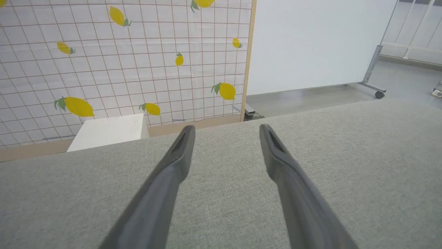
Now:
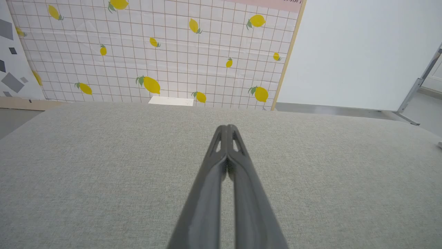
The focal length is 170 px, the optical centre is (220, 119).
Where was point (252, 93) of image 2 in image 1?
[217, 92]
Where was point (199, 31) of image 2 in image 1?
[126, 22]
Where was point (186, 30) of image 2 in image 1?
[108, 24]
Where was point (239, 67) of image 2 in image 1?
[193, 63]
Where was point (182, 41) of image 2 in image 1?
[105, 40]
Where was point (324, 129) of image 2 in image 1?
[336, 143]
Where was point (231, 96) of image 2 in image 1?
[191, 100]
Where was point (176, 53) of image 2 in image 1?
[102, 58]
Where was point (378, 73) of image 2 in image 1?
[341, 47]
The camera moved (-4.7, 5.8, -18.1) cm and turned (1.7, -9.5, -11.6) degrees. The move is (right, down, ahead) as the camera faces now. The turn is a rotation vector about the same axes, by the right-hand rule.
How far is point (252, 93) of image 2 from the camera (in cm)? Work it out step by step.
Same point in image 1: (217, 92)
Lens distortion: small
Without the rotation = (217, 92) rotated by (-1.7, 9.5, 11.6) degrees = (250, 100)
Parallax in y = 100 − 93 = 7 px, too small to triangulate
Estimated depth ≈ 96.7 cm
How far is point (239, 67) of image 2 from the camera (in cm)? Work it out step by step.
Same point in image 1: (193, 63)
Lens distortion: small
Without the rotation = (193, 63) rotated by (-1.7, 9.5, 11.6) degrees = (232, 68)
Parallax in x = 232 − 239 = -7 px, too small to triangulate
Estimated depth ≈ 88.3 cm
